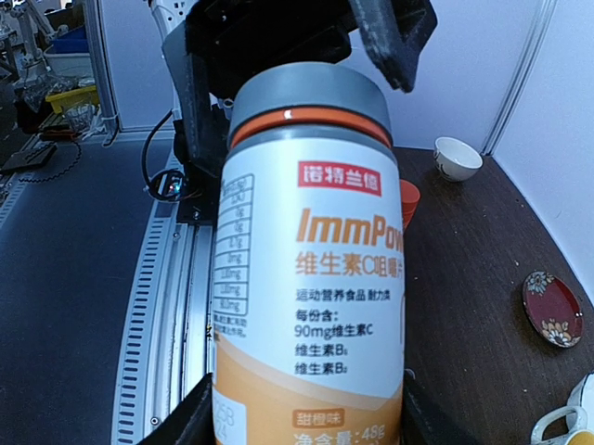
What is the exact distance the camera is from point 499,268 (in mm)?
487

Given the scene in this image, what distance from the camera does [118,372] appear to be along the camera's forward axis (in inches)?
11.98

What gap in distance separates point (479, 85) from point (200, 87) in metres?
0.81

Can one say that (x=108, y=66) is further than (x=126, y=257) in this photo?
Yes

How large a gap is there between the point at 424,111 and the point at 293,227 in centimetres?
78.4

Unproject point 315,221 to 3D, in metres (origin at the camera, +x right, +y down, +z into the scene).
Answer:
(0.003, 0.000, 0.064)

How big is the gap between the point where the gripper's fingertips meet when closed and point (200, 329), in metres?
0.31

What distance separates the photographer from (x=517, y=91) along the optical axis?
2.185 ft

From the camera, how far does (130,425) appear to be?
0.26 m

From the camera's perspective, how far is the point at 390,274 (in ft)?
0.22

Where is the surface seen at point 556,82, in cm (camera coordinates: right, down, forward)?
(61.9, -33.3, 53.7)

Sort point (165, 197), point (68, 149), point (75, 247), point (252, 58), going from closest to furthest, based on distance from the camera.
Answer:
point (252, 58)
point (75, 247)
point (165, 197)
point (68, 149)

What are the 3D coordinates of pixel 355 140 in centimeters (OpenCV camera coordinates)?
(1.3, -1.8, 7.0)

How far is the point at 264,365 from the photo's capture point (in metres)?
0.06

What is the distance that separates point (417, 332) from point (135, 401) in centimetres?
36.9

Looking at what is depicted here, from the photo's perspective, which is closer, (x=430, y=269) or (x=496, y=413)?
(x=496, y=413)

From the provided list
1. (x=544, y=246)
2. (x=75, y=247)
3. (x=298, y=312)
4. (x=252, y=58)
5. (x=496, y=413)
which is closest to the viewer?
(x=298, y=312)

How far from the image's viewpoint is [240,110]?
81mm

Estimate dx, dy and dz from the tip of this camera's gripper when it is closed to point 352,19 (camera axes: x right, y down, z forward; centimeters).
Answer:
(2.4, -15.5, 4.3)

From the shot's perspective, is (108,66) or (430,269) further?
(108,66)

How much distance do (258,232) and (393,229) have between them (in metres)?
0.03

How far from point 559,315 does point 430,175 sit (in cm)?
40.3

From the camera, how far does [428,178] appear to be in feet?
2.13

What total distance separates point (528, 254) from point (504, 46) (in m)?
0.52

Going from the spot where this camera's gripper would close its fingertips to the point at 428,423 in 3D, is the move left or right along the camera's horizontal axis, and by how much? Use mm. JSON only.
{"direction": "right", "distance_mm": 29}

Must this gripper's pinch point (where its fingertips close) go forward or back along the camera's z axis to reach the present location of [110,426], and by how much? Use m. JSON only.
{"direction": "forward", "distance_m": 0.164}

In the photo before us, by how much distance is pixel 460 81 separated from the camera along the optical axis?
0.67 meters
